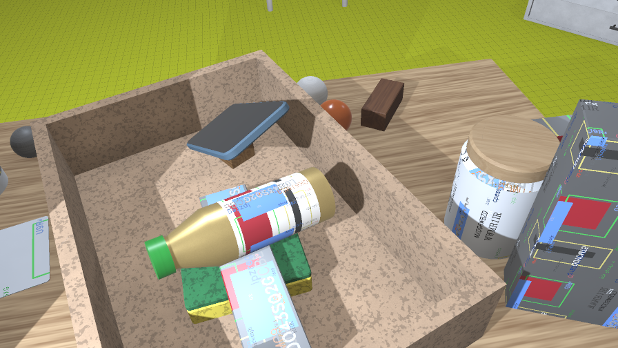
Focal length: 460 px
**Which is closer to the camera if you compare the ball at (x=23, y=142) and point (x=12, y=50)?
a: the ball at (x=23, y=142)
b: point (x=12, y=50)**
a

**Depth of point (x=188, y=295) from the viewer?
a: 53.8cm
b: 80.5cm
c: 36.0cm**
c

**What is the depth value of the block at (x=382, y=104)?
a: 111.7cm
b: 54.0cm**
b

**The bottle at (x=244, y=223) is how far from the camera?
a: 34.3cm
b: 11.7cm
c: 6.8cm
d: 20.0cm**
a

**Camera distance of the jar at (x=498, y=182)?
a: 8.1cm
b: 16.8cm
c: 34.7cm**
c

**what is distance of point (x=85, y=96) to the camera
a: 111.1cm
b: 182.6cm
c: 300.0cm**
b

